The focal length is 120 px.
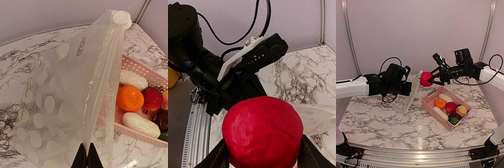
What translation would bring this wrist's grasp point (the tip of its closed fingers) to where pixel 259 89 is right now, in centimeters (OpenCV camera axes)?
(0.5, -4.2, 9.2)

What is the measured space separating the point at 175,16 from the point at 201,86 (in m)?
0.113

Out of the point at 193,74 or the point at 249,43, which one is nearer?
the point at 249,43

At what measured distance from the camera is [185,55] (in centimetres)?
13.9

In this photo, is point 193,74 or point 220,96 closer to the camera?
point 220,96

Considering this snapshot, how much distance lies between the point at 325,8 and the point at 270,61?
73.7cm

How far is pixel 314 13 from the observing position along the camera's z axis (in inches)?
23.25

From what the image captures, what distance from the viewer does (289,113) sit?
0.279ft

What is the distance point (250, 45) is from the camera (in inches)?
4.75

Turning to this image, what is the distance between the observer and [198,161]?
360 millimetres

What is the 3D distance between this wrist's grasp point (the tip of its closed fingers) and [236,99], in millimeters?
87

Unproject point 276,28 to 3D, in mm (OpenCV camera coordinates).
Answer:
(142, -332, 661)

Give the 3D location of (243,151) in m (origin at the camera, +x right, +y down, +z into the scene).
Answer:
(-0.006, 0.044, 0.070)

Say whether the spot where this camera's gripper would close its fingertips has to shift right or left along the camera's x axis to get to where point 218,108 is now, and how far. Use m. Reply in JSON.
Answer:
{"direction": "left", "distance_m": 0.053}

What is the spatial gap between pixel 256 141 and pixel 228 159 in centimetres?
4.2

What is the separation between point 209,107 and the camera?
165mm

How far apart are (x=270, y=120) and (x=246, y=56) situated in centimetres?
7.9

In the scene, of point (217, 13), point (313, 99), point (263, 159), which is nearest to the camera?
point (263, 159)

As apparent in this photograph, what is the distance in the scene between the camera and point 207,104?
0.163 meters

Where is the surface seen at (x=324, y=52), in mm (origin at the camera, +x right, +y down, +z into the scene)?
(416, -181, 592)

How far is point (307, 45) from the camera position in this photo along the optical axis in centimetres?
74.7

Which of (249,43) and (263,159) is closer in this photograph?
(263,159)

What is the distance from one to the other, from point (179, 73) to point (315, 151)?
93.1 centimetres

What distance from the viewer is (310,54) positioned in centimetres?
61.6

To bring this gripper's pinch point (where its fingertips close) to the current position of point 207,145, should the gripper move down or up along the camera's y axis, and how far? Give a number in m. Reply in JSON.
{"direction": "down", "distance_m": 0.185}

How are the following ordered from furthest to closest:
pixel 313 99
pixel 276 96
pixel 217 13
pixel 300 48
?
pixel 300 48
pixel 217 13
pixel 276 96
pixel 313 99

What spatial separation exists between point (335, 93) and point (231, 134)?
47.6cm
